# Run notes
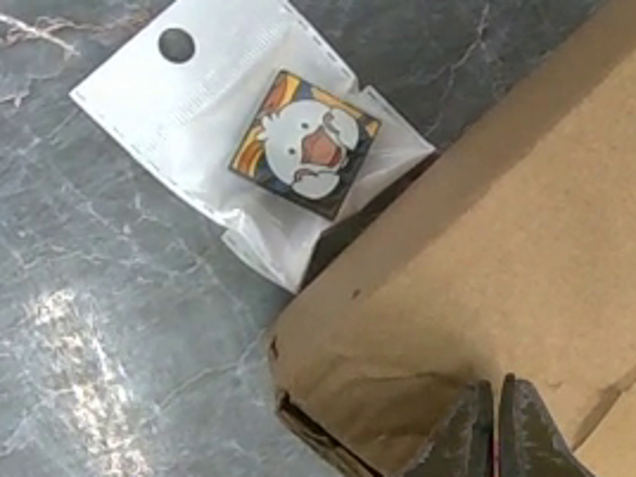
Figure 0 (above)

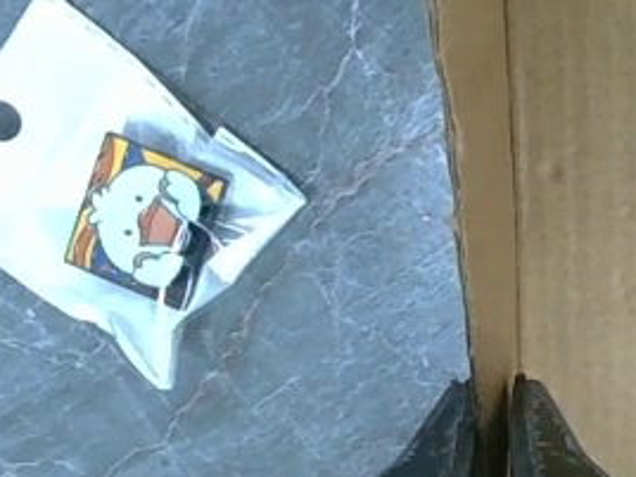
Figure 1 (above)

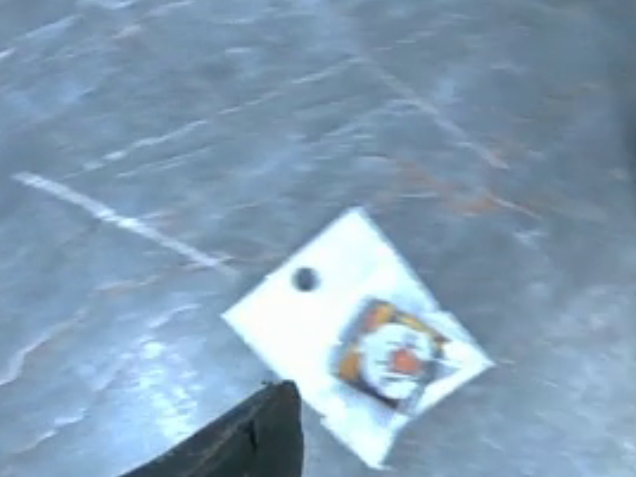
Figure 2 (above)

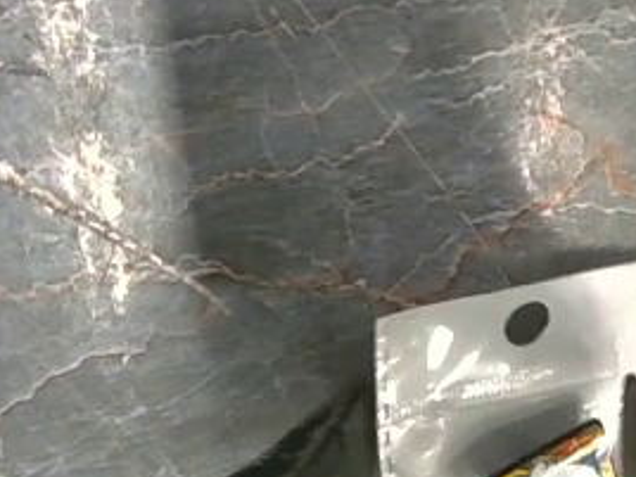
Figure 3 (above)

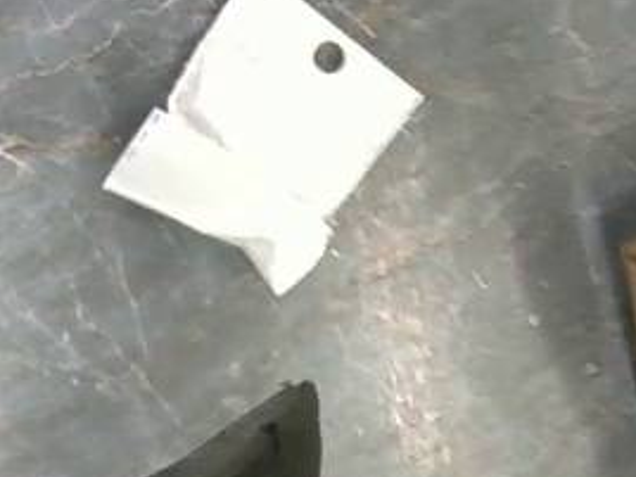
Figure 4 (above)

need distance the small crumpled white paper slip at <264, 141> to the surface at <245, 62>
20 millimeters
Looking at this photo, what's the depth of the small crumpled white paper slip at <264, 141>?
243 millimeters
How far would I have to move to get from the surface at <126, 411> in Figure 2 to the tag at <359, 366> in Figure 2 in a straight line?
71 millimeters
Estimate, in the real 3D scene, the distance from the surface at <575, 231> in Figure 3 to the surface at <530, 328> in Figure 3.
17 millimeters
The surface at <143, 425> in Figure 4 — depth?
247 millimeters
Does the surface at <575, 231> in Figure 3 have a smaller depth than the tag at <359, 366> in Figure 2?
yes
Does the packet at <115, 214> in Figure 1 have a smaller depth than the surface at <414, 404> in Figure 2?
yes
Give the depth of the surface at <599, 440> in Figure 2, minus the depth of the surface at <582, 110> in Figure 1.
135 millimeters
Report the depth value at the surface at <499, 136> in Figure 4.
257 millimeters
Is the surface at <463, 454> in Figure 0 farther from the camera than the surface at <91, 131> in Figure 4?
no
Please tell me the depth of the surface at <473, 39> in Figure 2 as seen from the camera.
292 millimeters
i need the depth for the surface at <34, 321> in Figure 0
225 millimeters
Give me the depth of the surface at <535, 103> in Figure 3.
135 millimeters
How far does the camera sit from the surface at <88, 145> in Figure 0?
224 millimeters
